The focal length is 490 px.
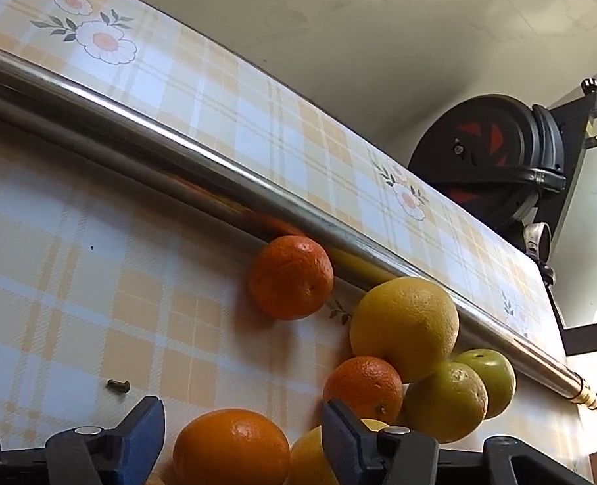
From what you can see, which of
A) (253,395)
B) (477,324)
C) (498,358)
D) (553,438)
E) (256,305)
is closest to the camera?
(253,395)

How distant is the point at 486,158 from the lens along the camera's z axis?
1229 mm

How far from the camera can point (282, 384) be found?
214 mm

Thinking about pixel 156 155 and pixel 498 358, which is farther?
pixel 498 358

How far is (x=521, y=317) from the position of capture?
1.563 feet

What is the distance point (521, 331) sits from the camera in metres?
0.458

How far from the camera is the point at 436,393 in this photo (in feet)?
0.806

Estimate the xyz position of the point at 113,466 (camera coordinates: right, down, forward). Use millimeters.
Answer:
(-36, 44, 84)

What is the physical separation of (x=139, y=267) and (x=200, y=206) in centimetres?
4.3

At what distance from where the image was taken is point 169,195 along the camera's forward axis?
0.215 meters

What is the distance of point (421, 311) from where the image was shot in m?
0.231

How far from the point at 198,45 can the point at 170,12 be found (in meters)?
1.040

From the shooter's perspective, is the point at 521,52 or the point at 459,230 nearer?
the point at 459,230

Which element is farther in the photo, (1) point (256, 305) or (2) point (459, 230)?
(2) point (459, 230)

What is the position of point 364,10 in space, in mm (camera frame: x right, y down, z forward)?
(196, -647, 1256)

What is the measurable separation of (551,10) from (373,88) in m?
0.636

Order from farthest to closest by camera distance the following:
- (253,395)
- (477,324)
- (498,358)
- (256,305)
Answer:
(477,324) → (498,358) → (256,305) → (253,395)

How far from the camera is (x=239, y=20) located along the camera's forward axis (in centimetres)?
125.0

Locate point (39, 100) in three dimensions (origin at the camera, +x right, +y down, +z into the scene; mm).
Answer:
(-101, -59, 172)

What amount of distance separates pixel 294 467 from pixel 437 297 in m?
0.120

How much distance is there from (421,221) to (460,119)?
107.8 cm

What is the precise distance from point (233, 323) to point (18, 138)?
0.124 meters

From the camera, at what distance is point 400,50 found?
4.476ft
